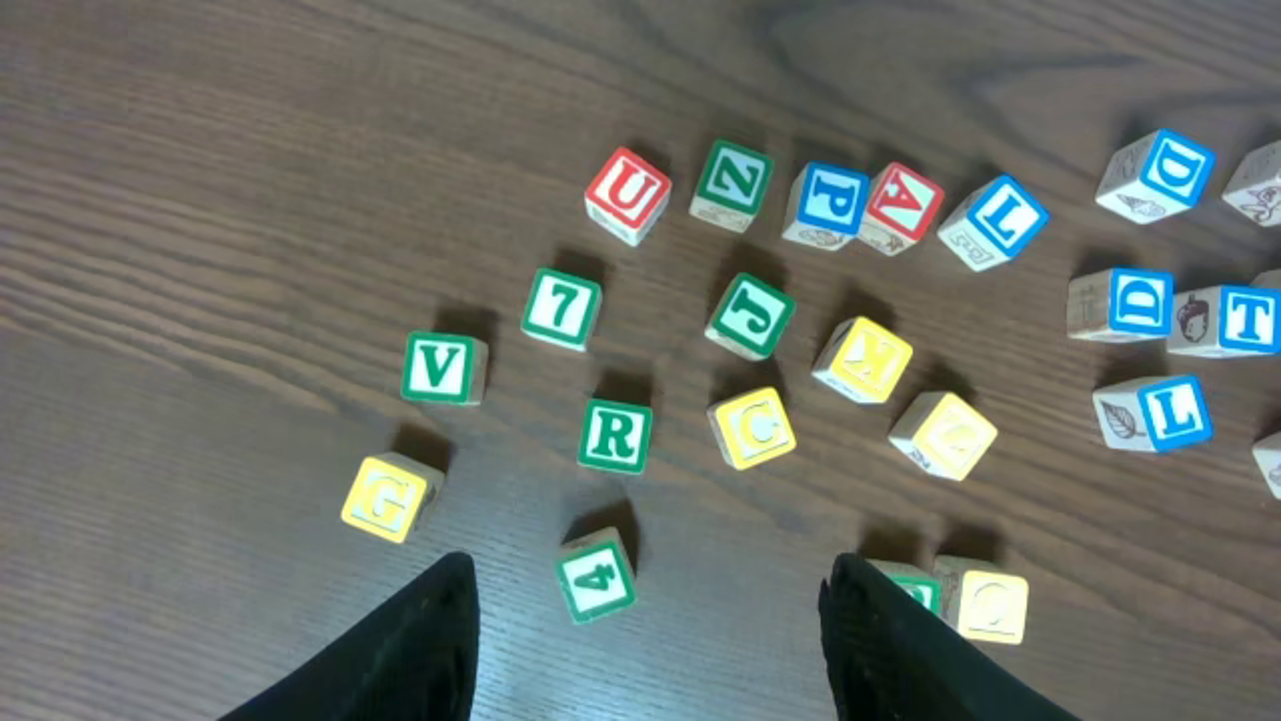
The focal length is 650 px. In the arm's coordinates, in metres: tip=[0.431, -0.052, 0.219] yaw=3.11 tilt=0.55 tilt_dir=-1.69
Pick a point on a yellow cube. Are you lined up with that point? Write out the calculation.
Yellow cube: pixel (749, 419)
Spot straight below the gripper: (617, 474)
Error right in the picture ≈ 0.058 m
Error up in the picture ≈ 0.028 m
Picture right, in the arm's axes = (cos(yaw), sin(yaw)) = (cos(3.11), sin(3.11)) = (-1.000, 0.032)
Picture up, in the arm's axes = (-sin(yaw), cos(yaw)) = (-0.032, -1.000)
Move = error right × picture right + error up × picture up = 0.058 × (-1.000, 0.032) + 0.028 × (-0.032, -1.000) = (-0.059, -0.026) m
New position = tip + move = (0.431, -0.052) + (-0.059, -0.026) = (0.372, -0.078) m
Length of the move = √((-0.059)² + (-0.026)²) = 0.064 m
Lined up (within 0.02 m)? 0.064 ≥ 0.02, so no
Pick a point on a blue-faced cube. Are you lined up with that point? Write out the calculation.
Blue-faced cube: pixel (989, 229)
Spot straight below the gripper: (617, 474)
Error right in the picture ≈ 0.170 m
Error up in the picture ≈ 0.116 m
Picture right, in the arm's axes = (cos(yaw), sin(yaw)) = (cos(3.11), sin(3.11)) = (-1.000, 0.032)
Picture up, in the arm's axes = (-sin(yaw), cos(yaw)) = (-0.032, -1.000)
Move = error right × picture right + error up × picture up = 0.170 × (-1.000, 0.032) + 0.116 × (-0.032, -1.000) = (-0.174, -0.111) m
New position = tip + move = (0.431, -0.052) + (-0.174, -0.111) = (0.257, -0.163) m
Length of the move = √((-0.174)² + (-0.111)²) = 0.206 m
Lined up (within 0.02 m)? 0.206 ≥ 0.02, so no
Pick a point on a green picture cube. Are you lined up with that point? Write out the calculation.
Green picture cube: pixel (753, 311)
Spot straight below the gripper: (617, 474)
Error right in the picture ≈ 0.060 m
Error up in the picture ≈ 0.076 m
Picture right, in the arm's axes = (cos(yaw), sin(yaw)) = (cos(3.11), sin(3.11)) = (-1.000, 0.032)
Picture up, in the arm's axes = (-sin(yaw), cos(yaw)) = (-0.032, -1.000)
Move = error right × picture right + error up × picture up = 0.060 × (-1.000, 0.032) + 0.076 × (-0.032, -1.000) = (-0.062, -0.074) m
New position = tip + move = (0.431, -0.052) + (-0.062, -0.074) = (0.369, -0.126) m
Length of the move = √((-0.062)² + (-0.074)²) = 0.097 m
Lined up (within 0.02 m)? 0.097 ≥ 0.02, so no
